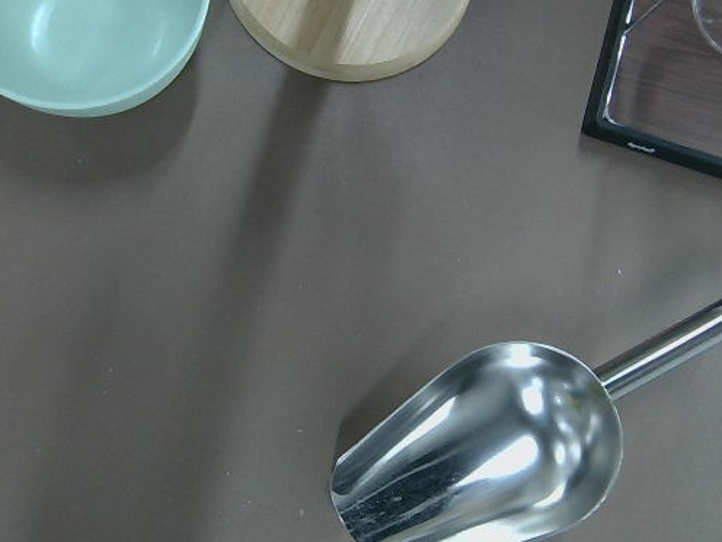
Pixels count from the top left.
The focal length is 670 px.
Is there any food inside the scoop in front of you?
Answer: No, the scoop looks empty.
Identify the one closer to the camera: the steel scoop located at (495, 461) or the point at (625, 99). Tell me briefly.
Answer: Closer: the steel scoop located at (495, 461)
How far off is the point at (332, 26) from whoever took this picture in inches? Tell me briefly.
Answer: Somewhere near 15.3 inches.
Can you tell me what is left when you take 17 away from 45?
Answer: 28
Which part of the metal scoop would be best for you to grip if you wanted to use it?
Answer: Its straight handle
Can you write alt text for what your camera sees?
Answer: A shiny metal scoop lies on a dark surface, with a pale green bowl, a round wooden object and a black-framed item partly in view.
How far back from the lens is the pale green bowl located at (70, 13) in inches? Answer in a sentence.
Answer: It's 14.5 inches away.
